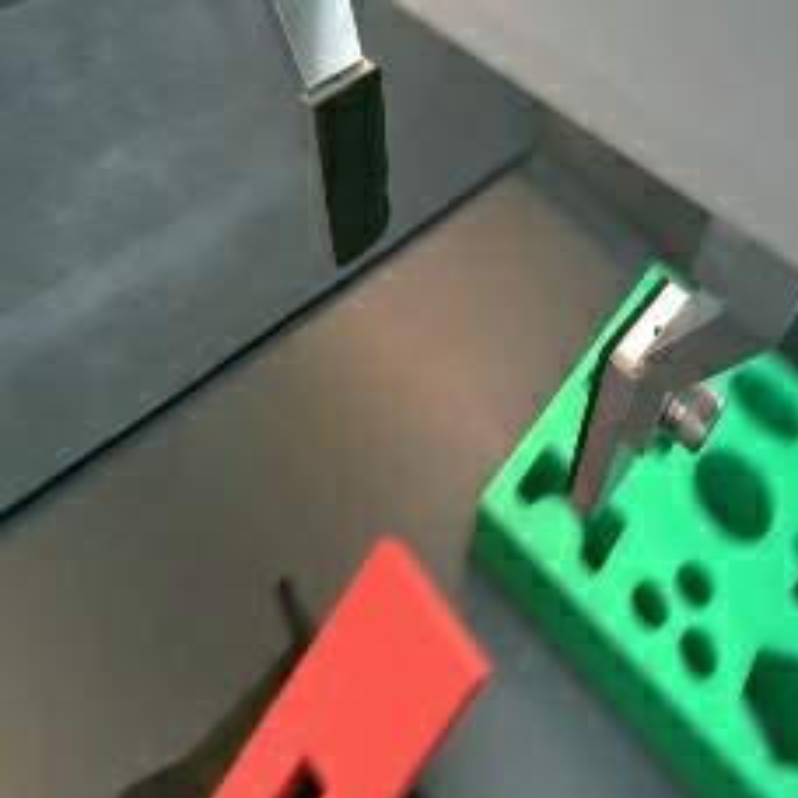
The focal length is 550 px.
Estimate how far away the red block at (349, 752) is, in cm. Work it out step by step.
True size ≈ 6.9 cm
Edge pixels: (273, 703), (405, 789)
Size in pixels = sqrt((405 - 273)^2 + (789 - 703)^2) = 158 px
Distance = focal length * true size / size in pixels = 550 * 6.9 / 158 = 24.0 cm
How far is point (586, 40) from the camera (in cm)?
7.3
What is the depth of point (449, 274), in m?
0.480
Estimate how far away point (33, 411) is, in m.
0.345
